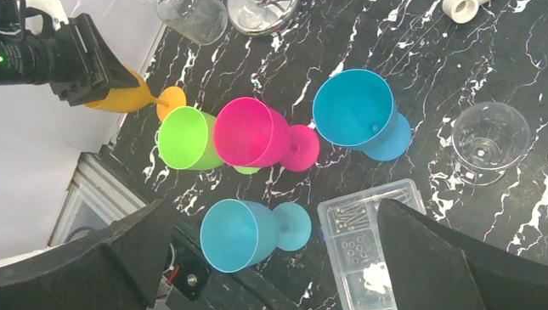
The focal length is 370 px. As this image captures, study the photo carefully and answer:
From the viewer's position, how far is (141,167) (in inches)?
29.11

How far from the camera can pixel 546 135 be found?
43.3 cm

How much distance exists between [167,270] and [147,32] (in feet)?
1.649

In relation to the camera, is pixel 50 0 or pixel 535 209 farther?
pixel 50 0

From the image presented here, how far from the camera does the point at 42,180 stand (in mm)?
777

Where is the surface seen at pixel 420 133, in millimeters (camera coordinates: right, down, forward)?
(200, -29, 501)

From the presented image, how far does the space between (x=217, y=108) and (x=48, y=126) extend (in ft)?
1.149

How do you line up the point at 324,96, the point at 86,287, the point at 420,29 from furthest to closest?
the point at 420,29 → the point at 324,96 → the point at 86,287

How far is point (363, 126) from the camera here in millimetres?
478

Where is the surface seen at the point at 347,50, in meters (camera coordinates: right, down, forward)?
(0.113, -0.159, 0.562)

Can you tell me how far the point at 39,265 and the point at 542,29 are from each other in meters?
0.560

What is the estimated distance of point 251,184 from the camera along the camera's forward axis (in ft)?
2.021

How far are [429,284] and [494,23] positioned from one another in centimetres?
49.3

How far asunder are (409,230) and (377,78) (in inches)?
11.36

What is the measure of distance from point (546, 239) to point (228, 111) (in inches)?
16.06

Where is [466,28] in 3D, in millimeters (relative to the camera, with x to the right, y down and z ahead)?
(259, -170, 487)

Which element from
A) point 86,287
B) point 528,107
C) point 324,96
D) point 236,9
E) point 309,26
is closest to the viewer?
point 86,287

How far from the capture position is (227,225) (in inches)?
18.64

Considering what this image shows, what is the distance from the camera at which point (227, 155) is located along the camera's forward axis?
1.487ft

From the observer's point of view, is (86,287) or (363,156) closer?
(86,287)

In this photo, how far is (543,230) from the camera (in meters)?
0.424

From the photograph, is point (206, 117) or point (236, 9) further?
point (236, 9)

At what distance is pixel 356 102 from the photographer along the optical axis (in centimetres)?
44.2
